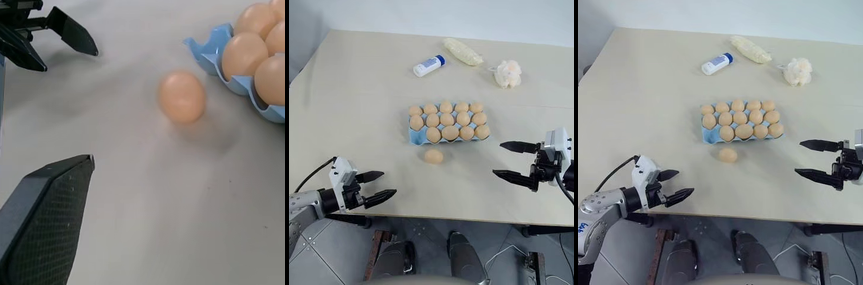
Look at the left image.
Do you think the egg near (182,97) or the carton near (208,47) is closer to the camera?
The egg.
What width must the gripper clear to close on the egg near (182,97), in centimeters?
Around 3.9 centimeters across.
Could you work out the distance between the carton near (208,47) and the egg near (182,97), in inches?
About 3.7 inches, straight-line.
